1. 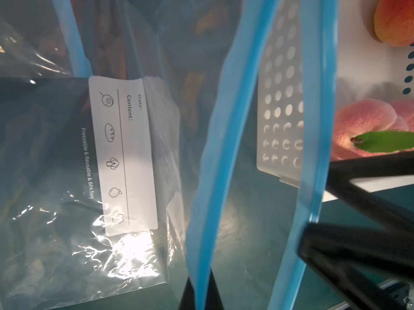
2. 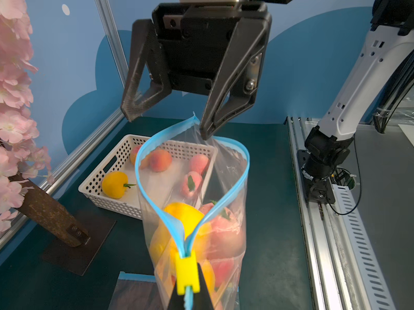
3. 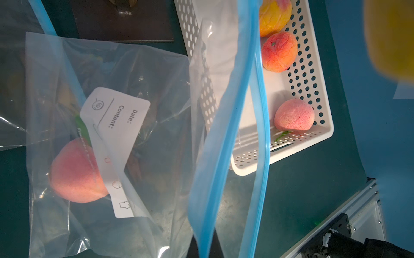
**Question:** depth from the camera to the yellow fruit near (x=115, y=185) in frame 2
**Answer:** approximately 18.2 inches

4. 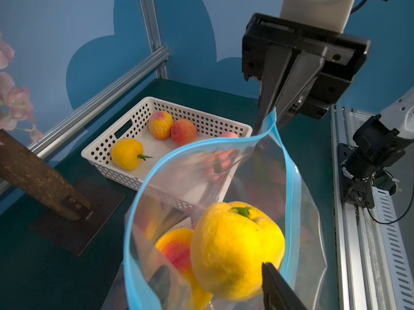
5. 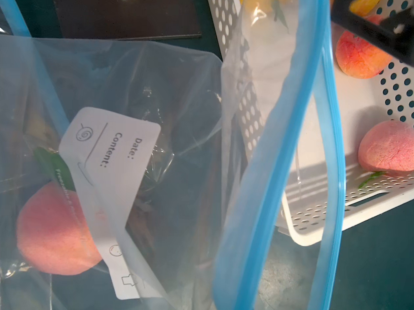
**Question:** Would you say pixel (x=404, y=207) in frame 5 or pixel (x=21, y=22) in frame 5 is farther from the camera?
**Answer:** pixel (x=404, y=207) in frame 5

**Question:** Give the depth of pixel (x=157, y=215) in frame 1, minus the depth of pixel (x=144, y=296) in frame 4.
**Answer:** 4.0 inches

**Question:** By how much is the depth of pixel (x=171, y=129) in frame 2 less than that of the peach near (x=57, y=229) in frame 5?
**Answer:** 1.1 inches

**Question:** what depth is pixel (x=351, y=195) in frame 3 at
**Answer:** approximately 17.7 inches

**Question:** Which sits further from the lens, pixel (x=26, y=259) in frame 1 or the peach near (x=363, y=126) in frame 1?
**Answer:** the peach near (x=363, y=126) in frame 1

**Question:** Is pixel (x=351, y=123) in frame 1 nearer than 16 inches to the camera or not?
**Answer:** yes

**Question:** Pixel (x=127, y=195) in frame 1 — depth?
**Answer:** approximately 6.6 inches

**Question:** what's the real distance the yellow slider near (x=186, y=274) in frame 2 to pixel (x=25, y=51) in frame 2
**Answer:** approximately 11.1 inches

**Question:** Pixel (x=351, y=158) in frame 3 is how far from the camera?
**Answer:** approximately 18.1 inches

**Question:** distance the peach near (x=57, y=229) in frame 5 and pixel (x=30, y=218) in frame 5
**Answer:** approximately 1.0 inches

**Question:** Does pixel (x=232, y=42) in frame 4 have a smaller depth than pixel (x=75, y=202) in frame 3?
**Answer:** no

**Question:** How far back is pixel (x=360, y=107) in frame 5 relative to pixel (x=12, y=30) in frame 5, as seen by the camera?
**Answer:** approximately 2.8 inches

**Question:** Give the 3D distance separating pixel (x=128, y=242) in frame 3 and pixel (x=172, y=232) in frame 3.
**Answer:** approximately 2.6 inches

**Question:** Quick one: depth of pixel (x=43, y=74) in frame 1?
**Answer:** approximately 5.4 inches

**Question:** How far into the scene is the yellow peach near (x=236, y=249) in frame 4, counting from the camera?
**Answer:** approximately 3.9 inches

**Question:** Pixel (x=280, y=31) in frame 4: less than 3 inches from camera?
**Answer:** no

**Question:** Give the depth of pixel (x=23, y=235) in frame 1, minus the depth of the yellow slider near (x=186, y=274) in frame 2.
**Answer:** 2.6 inches

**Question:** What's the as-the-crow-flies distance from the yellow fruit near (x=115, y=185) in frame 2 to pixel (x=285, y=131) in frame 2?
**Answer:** approximately 24.6 inches

